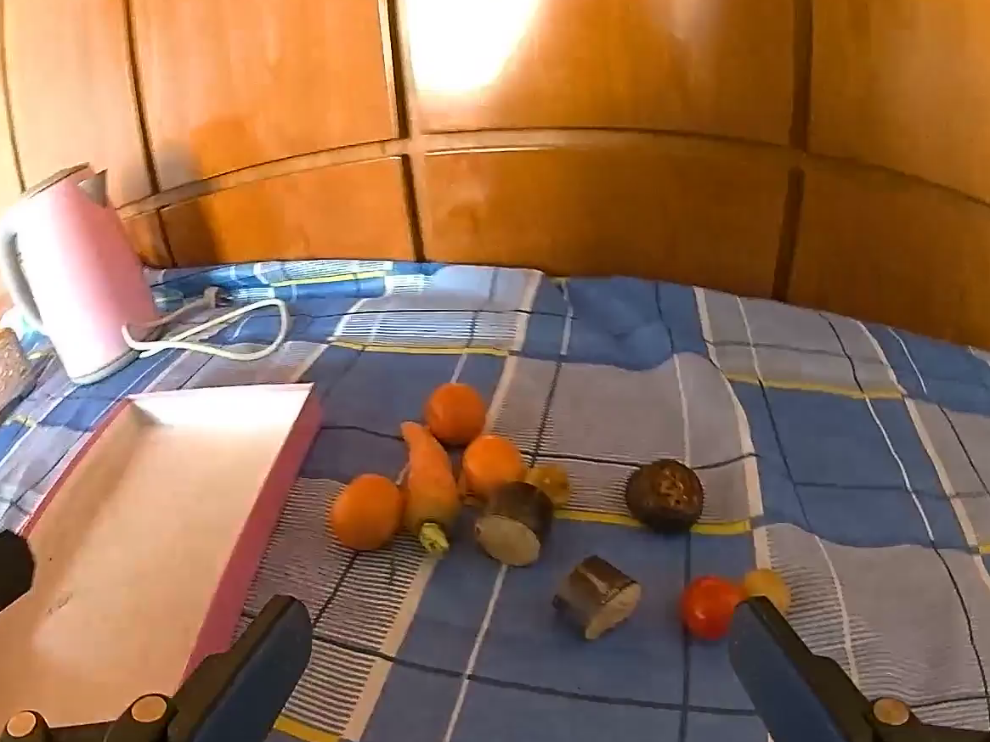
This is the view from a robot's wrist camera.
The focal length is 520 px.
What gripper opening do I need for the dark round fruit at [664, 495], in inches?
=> About 1.7 in.
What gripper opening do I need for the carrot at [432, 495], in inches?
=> About 1.1 in.
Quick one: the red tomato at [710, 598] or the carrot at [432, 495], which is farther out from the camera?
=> It would be the carrot.
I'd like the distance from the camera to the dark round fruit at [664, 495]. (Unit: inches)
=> The camera is 10.5 in from the dark round fruit at [664, 495].
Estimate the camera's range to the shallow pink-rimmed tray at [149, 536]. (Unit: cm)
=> I'd say 26.8 cm.
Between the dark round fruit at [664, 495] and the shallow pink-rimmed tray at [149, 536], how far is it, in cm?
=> Roughly 31.3 cm.
